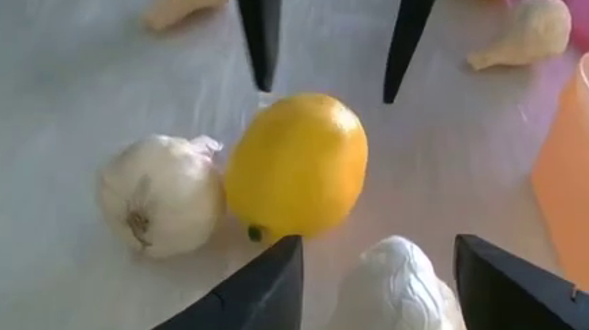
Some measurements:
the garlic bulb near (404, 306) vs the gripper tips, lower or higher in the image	lower
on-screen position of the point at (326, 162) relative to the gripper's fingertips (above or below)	above
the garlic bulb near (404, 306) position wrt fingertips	right 0.3 inches, down 0.9 inches, forward 0.4 inches
